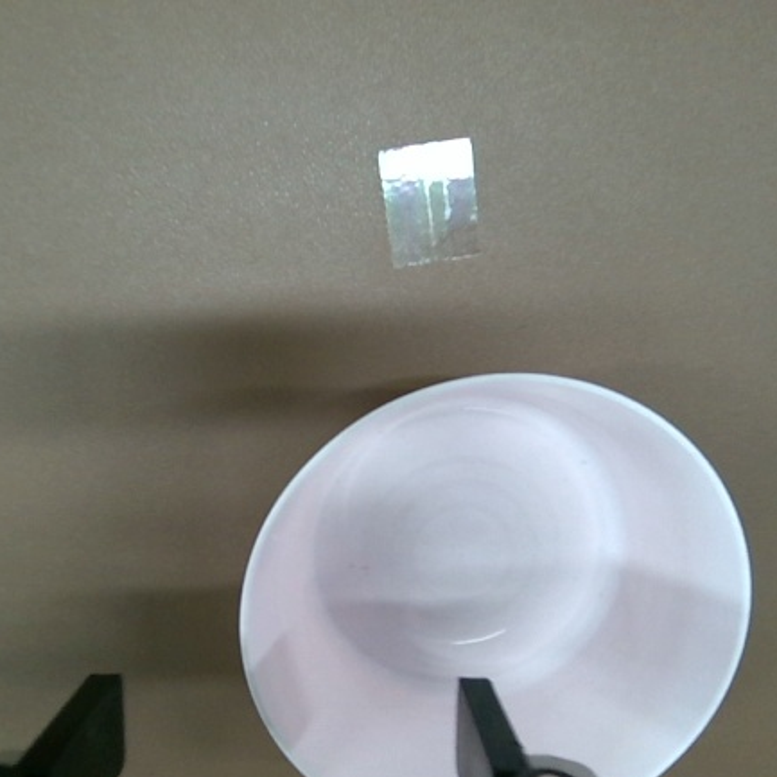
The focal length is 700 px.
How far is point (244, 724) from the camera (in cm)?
21.7
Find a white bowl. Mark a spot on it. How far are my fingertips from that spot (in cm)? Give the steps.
Where the fingertips would meet: at (290, 701), depth ≈ 16.4 cm
White bowl: at (521, 530), depth ≈ 20.3 cm
Forward = object depth − fingertip depth = 20.3 − 16.4 = 3.9 cm
Right of the fingertips ≈ 6.5 cm
Down from the fingertips ≈ -3.5 cm
Straight-line distance = √(forward² + right² + down²) = √(3.9² + 6.5² + (-3.5)²) = 8.3 cm
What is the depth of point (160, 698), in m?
0.214
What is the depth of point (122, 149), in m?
0.176
